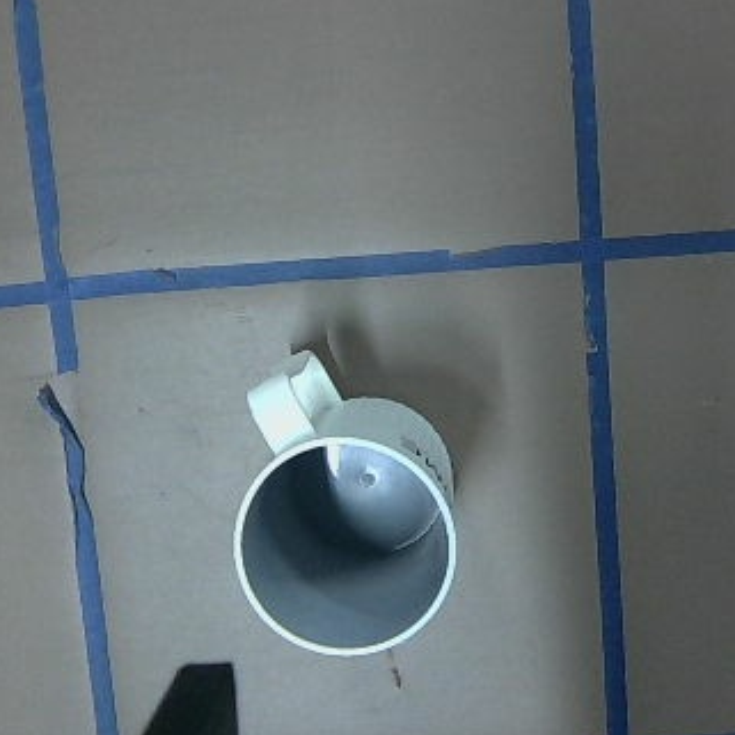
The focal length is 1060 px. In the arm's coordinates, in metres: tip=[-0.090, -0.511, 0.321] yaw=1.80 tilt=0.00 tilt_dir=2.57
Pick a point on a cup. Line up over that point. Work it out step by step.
Cup: at (344, 523)
Spot straight below the gripper: (497, 361)
Error right in the image ~ -0.071 m
Error up in the image ~ -0.073 m
Image right, in the arm's axes = (cos(yaw), sin(yaw)) = (cos(1.80), sin(1.80)) = (-0.227, 0.974)
Image up, in the arm's axes = (-sin(yaw), cos(yaw)) = (-0.974, -0.227)
Move = error right * image right + error up * image up = -0.071 * (-0.227, 0.974) + (-0.073) * (-0.974, -0.227) = (0.087, -0.053) m
Goal = tip + move = (-0.090, -0.511) + (0.087, -0.053) = (-0.003, -0.564) m
Distance to move = sqrt(0.087**2 + (-0.053)**2) = 0.102 m
Lined up already (within 0.02 m)? 0.102 >= 0.02, so no
